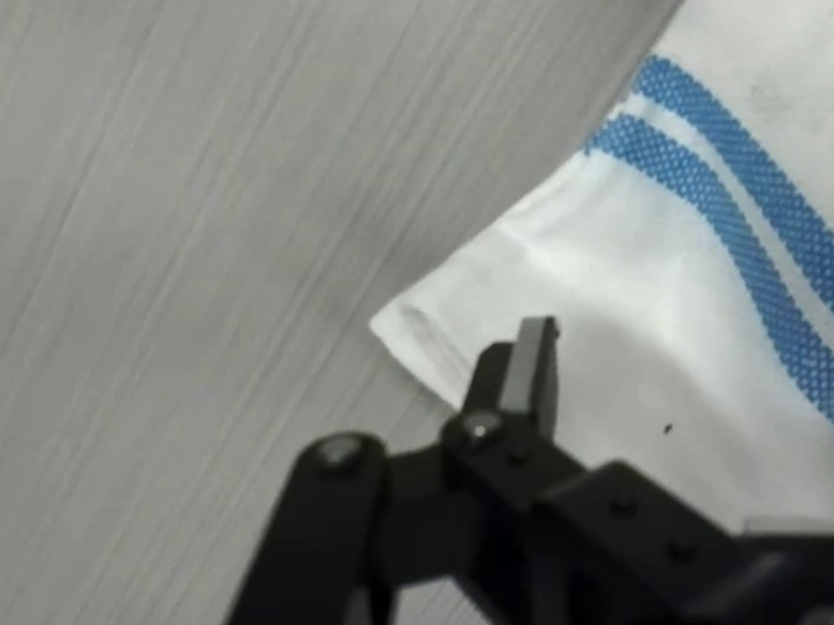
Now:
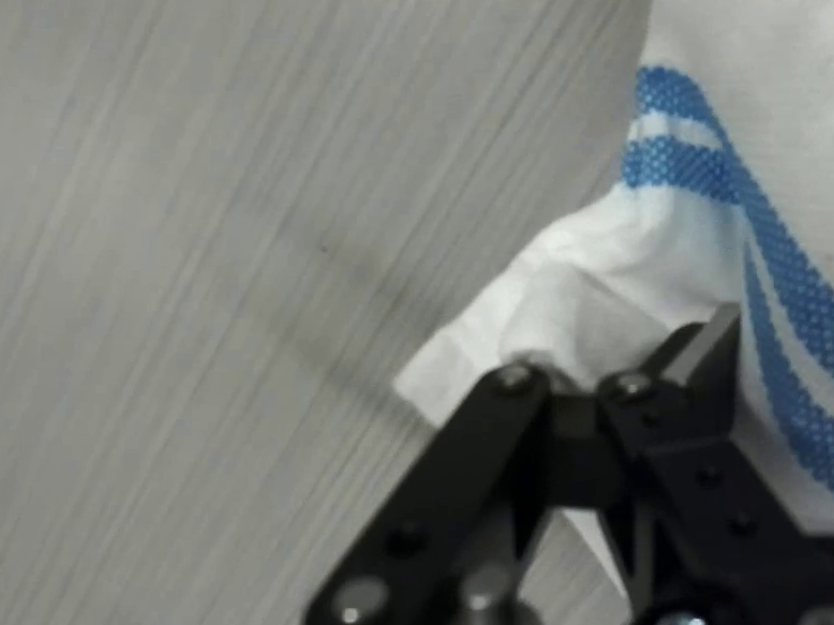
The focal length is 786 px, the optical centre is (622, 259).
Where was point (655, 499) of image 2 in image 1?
on the gripper
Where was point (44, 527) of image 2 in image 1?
[158, 517]
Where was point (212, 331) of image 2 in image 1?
[320, 346]
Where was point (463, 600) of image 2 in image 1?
on the gripper
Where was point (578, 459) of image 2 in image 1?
on the gripper
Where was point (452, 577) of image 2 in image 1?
on the gripper
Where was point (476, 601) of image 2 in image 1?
on the gripper
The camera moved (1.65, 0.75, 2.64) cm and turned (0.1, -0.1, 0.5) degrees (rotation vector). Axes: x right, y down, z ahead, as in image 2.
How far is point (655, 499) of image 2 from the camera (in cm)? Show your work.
Match in image 1: it moves with the camera, so can't triangulate
Estimated depth ≈ 10.1 cm
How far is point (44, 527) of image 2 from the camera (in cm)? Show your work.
Match in image 1: (158, 517)
Lens distortion: small
Corrected for the turn = (158, 517) rotated by (-0.1, 0.1, -0.5) degrees = (162, 522)
Disparity in x = 162 - 44 = 118 px
Pixels from centre = 162 - 622 = -460 px
Depth = (focal length * move right - pixels from centre * move ahead) / disparity = (786 * 1.65 - (-460) * 2.64) / 118 = (1296.9 - (-1214.4)) / 118 = 2511.3 / 118 = 21.3 cm
